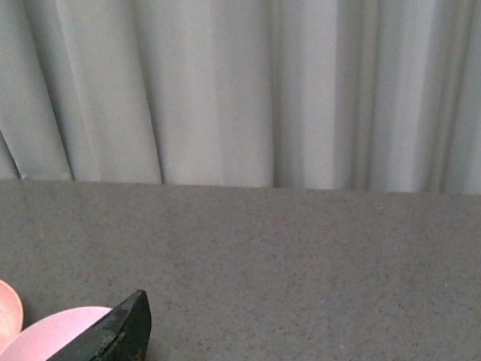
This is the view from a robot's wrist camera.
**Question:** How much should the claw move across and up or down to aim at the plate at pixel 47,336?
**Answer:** left 24 centimeters; down 26 centimeters

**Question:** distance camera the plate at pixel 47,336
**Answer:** approximately 43 centimeters

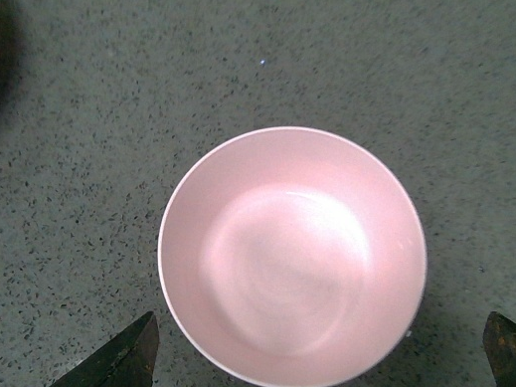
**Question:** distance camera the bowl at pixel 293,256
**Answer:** approximately 22 centimeters

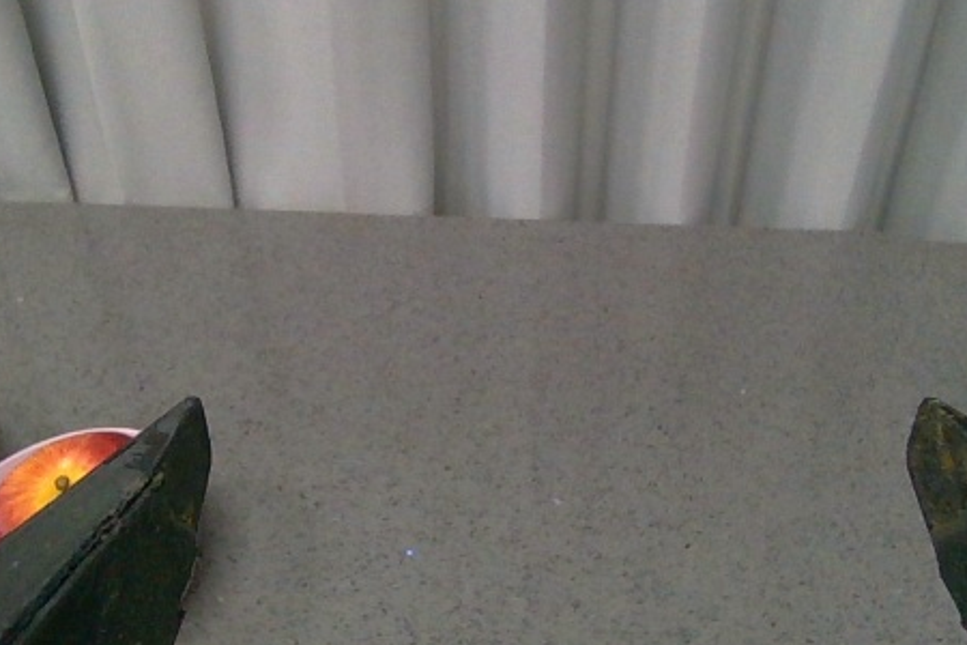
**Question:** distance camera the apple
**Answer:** approximately 39 centimeters

